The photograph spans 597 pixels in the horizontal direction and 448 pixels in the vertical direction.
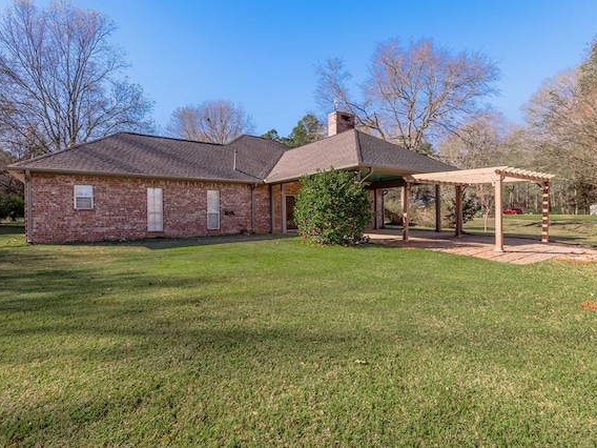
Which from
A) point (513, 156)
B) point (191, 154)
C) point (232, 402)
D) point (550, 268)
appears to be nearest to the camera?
point (232, 402)

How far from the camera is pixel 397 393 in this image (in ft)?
7.55

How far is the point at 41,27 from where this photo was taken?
22269 mm

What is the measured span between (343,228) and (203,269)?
482 centimetres

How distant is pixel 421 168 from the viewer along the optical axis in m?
12.5

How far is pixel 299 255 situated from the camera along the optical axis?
852 centimetres

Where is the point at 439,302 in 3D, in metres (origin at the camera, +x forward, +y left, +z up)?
(4.42, -1.85, -1.03)

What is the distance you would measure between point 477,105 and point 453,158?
4589mm

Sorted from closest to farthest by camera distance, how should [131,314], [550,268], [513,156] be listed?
[131,314], [550,268], [513,156]

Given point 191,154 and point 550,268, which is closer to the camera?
point 550,268

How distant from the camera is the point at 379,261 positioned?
750cm

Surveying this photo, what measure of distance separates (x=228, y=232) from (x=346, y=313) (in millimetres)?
11451

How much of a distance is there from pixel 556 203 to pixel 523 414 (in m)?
60.1

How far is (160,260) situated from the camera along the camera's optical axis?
25.6ft

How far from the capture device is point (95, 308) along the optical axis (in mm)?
4094

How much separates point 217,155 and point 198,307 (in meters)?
13.2

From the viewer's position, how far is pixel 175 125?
36453 millimetres

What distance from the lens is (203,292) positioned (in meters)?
4.89

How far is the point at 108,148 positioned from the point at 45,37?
16.7 metres

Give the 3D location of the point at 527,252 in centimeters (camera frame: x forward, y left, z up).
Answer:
(881, -593, -75)

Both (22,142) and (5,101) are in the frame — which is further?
(22,142)

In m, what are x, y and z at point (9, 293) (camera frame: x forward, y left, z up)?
(4.79, 4.27, -1.03)

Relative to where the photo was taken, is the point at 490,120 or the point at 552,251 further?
the point at 490,120
